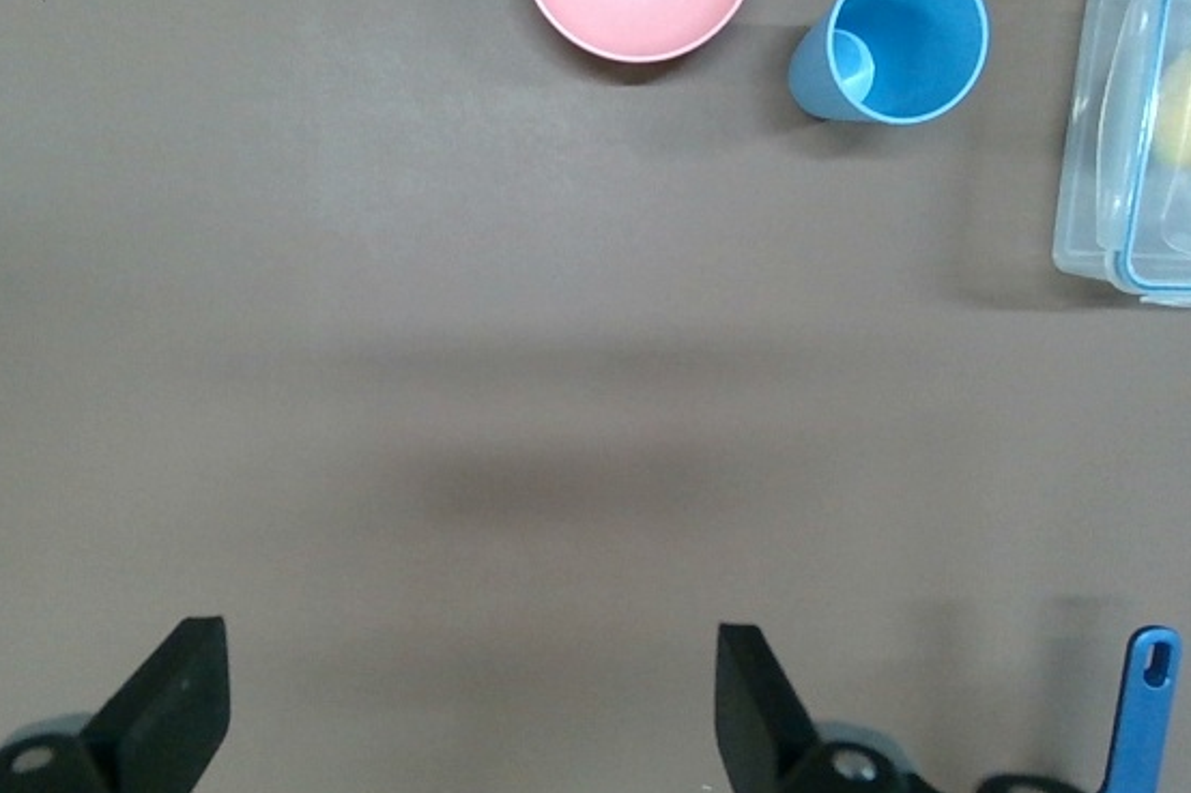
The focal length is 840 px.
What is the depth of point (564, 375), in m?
0.552
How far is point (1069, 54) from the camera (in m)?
0.529
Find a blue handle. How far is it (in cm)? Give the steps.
Position in the image: (1136, 729)
Edge pixels: (1114, 723), (1167, 733)
Apparent size = √((1167 - 1114)² + (733 - 723)²) = 54 px
Actual size ≈ 3.2 cm
Distance = focal length · actual size / apparent size = 840 · 3.2 / 54 = 49.8 cm
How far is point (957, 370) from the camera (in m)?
0.558
